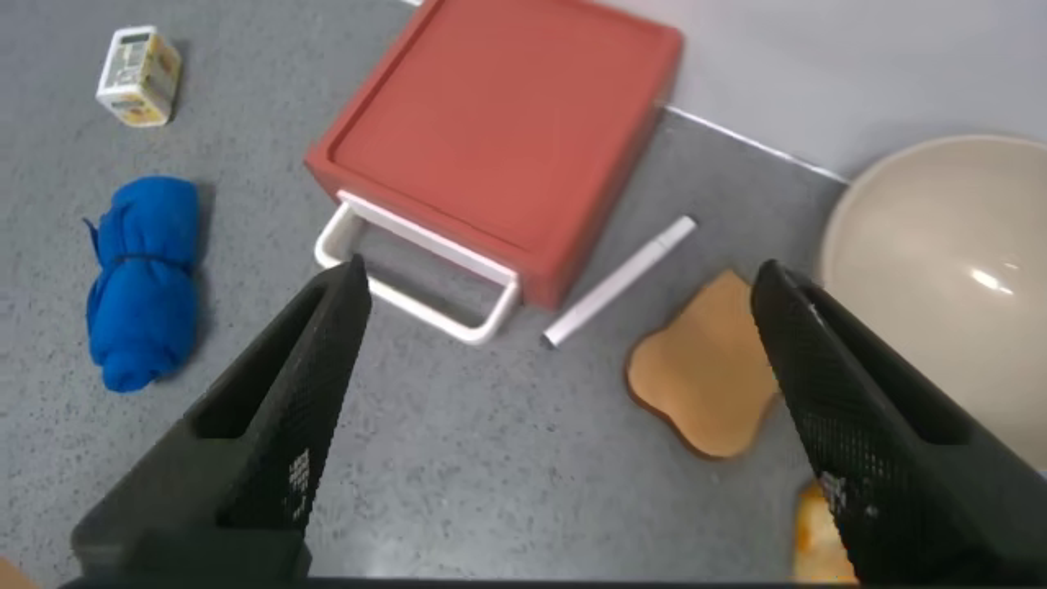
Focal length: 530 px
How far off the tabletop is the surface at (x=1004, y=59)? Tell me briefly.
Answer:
Measured up from the tabletop, the surface at (x=1004, y=59) is at 129 mm.
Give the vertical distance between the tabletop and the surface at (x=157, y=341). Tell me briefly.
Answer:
Measured up from the tabletop, the surface at (x=157, y=341) is at 45 mm.
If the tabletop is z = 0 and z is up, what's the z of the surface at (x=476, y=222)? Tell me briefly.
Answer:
Relative to the tabletop, the height of the surface at (x=476, y=222) is 76 mm.
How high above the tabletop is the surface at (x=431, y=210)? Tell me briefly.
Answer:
Relative to the tabletop, the height of the surface at (x=431, y=210) is 78 mm.
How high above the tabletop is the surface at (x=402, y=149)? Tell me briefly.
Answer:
Measured up from the tabletop, the surface at (x=402, y=149) is at 75 mm.
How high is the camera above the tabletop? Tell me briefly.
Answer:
The lens's height over the tabletop is 382 mm.
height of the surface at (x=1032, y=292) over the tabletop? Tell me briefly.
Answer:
Relative to the tabletop, the height of the surface at (x=1032, y=292) is 36 mm.
